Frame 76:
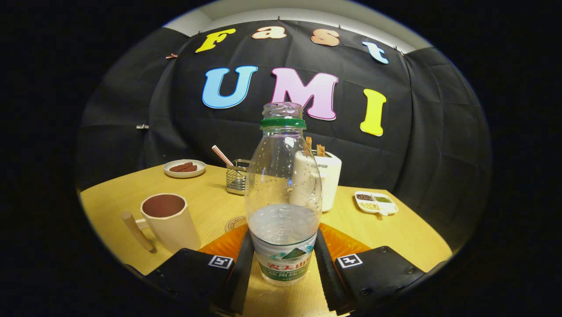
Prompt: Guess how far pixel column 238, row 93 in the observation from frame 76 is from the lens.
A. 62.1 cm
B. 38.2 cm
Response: A

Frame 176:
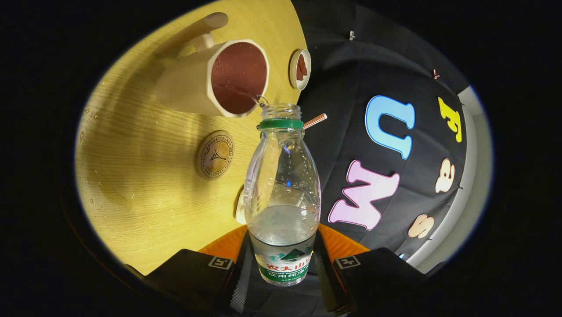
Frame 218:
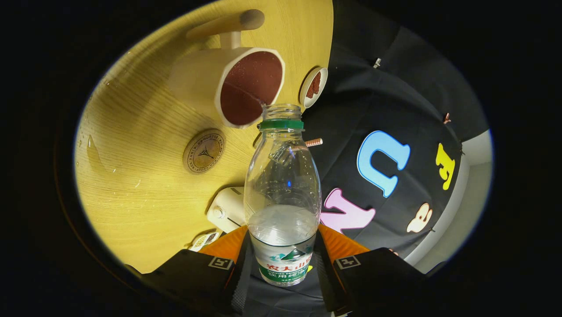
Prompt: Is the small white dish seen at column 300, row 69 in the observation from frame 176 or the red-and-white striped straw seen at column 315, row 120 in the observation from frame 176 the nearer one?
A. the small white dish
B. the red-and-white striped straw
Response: B

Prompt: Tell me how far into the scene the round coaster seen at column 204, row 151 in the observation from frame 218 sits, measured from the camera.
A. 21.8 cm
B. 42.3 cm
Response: A

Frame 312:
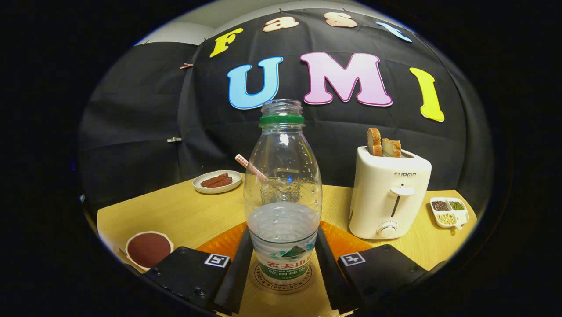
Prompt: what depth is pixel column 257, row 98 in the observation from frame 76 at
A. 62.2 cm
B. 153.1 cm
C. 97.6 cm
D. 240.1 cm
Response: A

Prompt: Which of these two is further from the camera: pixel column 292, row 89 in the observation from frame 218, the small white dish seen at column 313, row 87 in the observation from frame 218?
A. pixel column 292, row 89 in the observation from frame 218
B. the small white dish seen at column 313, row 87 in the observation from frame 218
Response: B

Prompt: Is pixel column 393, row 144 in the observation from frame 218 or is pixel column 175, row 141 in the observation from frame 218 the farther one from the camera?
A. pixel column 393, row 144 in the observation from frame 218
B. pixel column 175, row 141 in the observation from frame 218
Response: A

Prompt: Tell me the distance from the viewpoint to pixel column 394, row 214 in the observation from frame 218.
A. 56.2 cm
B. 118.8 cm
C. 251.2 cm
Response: A

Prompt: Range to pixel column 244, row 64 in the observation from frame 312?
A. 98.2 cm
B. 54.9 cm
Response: B

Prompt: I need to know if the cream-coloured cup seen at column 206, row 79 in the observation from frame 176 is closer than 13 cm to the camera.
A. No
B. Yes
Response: B

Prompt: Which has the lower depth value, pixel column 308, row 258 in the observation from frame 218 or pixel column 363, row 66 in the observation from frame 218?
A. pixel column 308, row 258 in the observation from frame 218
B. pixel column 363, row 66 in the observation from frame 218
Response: A

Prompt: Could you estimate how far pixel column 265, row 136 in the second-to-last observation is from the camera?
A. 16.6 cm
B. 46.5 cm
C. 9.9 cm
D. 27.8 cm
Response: C

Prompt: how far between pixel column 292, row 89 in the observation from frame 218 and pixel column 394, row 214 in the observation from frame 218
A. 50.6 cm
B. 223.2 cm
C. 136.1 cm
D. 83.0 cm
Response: D

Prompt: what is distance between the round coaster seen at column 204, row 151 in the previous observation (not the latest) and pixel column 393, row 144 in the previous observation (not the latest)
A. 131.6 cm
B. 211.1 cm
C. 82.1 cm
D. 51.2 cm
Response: C

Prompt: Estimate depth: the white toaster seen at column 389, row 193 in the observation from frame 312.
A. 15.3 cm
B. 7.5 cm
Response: A

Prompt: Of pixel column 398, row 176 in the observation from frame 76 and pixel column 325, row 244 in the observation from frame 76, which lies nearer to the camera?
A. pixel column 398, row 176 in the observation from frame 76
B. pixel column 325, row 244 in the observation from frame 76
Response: B

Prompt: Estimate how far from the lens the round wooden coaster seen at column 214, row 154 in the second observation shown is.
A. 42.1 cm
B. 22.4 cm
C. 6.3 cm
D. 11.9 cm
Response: B

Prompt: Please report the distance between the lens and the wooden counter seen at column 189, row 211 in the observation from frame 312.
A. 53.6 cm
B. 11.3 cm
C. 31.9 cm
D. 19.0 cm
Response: C

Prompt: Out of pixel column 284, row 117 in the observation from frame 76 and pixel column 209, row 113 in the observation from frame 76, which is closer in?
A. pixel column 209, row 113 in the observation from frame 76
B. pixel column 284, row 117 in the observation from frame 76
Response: B

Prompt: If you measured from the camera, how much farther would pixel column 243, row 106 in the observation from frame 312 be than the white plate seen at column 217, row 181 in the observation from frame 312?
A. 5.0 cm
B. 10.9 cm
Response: B

